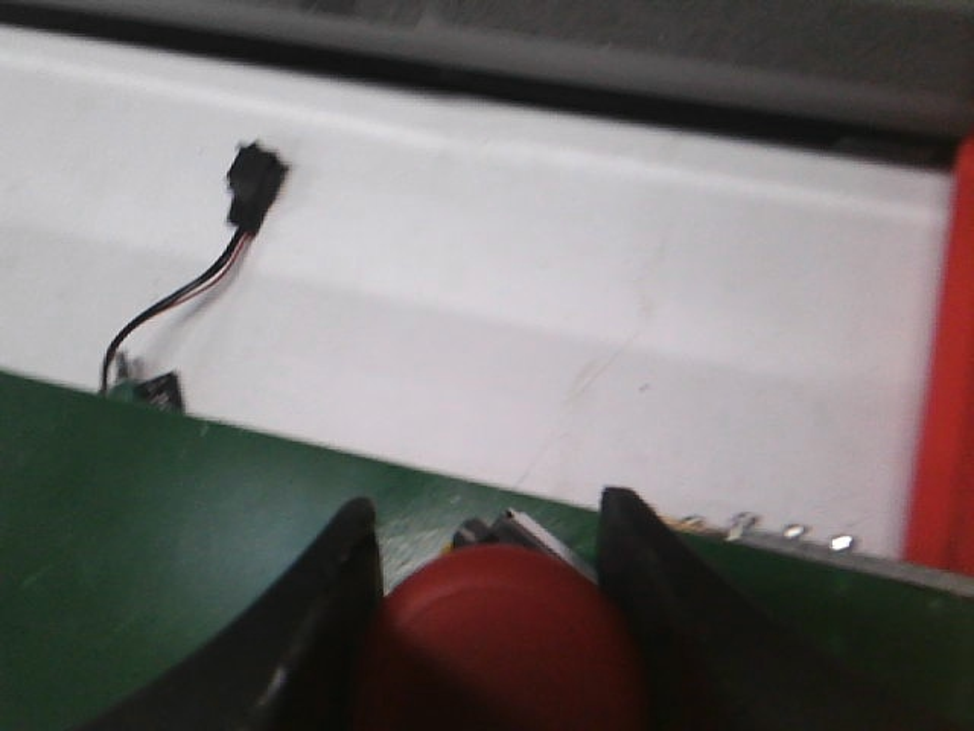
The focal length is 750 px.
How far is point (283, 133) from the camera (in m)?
0.36
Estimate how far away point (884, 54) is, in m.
0.25
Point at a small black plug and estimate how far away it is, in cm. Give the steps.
Position in the image: (254, 175)
Edge pixels: (232, 222), (268, 150)
Apparent span = sqrt((268 - 232)^2 + (222 - 150)^2) = 80 px
Real span ≈ 3.7 cm
Depth = focal length * real span / apparent span = 750 * 3.7 / 80 = 34.7 cm
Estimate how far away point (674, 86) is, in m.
0.32
